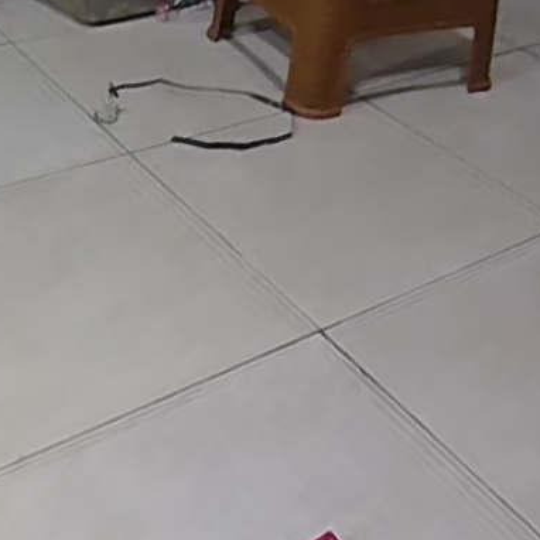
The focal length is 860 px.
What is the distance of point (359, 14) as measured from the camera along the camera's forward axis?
1.16m

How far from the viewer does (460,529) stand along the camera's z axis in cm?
71.6

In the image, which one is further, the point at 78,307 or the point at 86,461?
the point at 78,307

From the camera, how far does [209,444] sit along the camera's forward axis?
2.421ft

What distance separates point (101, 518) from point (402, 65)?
88.7 cm

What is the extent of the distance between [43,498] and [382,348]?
35.8 cm

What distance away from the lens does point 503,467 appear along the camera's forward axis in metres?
0.77

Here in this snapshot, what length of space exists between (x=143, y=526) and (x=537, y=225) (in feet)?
2.00

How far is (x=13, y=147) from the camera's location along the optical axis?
107.1 centimetres

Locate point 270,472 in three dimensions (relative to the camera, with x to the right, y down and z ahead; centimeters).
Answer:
(0.0, 16.5, 73.0)

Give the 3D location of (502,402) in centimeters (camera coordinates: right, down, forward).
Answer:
(20.8, 11.7, 81.0)

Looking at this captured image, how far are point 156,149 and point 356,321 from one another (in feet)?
1.23

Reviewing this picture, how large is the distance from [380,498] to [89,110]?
680 millimetres

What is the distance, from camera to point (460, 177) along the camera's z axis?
1.12 meters

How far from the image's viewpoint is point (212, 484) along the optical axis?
2.349 ft

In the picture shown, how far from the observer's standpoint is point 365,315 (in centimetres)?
91.4

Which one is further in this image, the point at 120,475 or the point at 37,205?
the point at 37,205

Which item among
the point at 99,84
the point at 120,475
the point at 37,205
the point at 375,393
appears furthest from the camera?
the point at 99,84

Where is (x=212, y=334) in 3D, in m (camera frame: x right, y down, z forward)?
(-0.058, 0.063, 0.872)

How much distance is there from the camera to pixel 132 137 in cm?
112.5

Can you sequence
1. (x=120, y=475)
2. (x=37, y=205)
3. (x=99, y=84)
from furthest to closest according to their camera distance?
(x=99, y=84) > (x=37, y=205) > (x=120, y=475)

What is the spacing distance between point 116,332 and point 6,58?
0.59 metres
